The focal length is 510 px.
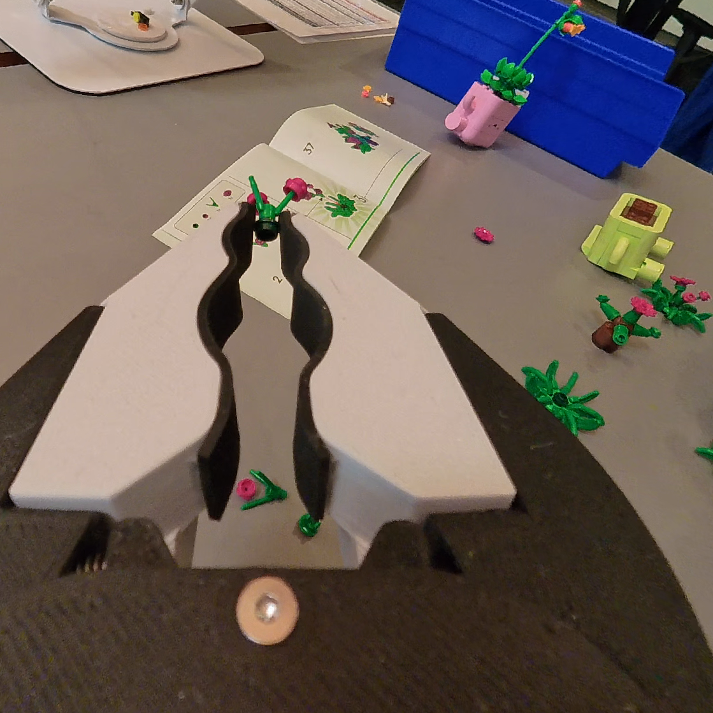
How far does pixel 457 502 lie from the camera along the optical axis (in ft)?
0.23

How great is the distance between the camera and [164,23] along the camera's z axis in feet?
1.37

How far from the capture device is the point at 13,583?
5.6 centimetres

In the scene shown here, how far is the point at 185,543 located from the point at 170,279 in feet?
0.38

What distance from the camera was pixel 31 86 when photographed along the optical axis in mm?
303

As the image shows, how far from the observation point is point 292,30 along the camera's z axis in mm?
534

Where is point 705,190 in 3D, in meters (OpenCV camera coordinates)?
(0.393, -0.204, 0.641)

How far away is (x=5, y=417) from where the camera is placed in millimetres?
70

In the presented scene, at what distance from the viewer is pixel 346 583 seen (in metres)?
0.06

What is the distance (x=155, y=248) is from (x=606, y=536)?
0.25 m

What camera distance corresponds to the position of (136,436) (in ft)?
0.23

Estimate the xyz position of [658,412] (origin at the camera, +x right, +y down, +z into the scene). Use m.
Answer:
(0.169, 0.025, 0.343)

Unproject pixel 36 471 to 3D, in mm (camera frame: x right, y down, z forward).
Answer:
(-42, 14, 65)

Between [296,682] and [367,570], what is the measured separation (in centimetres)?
1.4

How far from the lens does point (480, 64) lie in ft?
1.69
